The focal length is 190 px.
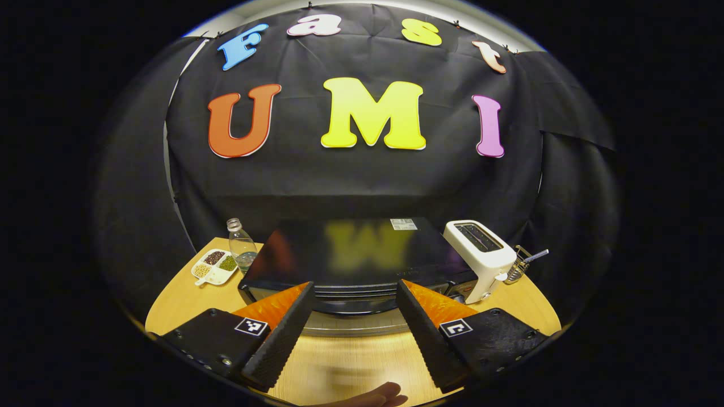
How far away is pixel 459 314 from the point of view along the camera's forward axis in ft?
0.25

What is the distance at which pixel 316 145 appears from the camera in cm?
51.3

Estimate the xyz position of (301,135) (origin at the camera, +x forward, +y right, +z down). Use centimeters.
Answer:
(49.8, -18.5, -23.6)

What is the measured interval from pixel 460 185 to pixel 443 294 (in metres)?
0.51

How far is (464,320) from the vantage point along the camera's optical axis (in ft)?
0.20

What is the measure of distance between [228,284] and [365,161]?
0.56m

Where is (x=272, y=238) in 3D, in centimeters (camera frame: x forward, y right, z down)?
(27.5, -15.0, 6.6)

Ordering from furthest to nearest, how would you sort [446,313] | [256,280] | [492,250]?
[492,250]
[256,280]
[446,313]

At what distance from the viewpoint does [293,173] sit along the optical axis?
0.53 m

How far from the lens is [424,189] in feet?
1.90

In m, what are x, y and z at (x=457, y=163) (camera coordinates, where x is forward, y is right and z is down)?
(0.557, 0.332, -0.158)

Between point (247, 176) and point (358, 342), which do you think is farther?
point (247, 176)

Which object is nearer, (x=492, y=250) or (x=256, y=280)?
(x=256, y=280)

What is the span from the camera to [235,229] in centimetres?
28.5

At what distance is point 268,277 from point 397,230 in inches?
8.81

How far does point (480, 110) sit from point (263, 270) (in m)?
0.81

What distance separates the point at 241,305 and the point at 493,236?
606 mm

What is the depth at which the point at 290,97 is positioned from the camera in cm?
45.5

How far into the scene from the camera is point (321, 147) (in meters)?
0.52

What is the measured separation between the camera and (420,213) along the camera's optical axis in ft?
1.99

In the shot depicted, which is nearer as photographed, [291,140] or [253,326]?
[253,326]

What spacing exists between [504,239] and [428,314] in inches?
33.24

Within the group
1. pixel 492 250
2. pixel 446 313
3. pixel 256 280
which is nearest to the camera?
pixel 446 313
